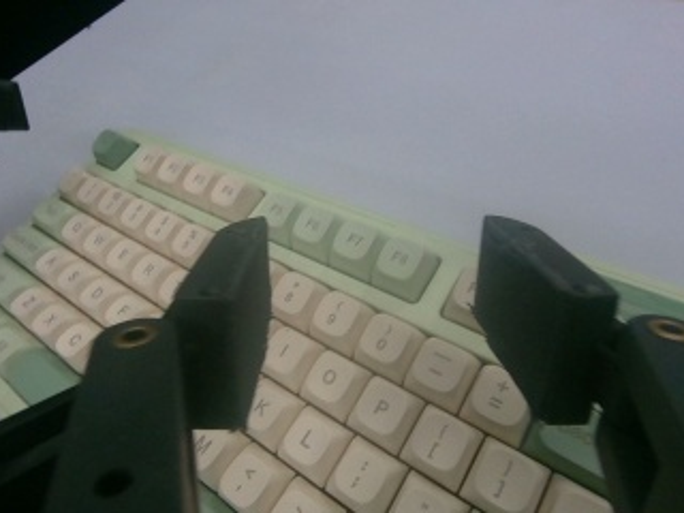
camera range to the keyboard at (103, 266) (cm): 20.3
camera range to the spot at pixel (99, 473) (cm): 4.8
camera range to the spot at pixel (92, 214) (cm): 22.6
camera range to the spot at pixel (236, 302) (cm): 7.6
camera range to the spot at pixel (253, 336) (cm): 8.9
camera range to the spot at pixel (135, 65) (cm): 38.0
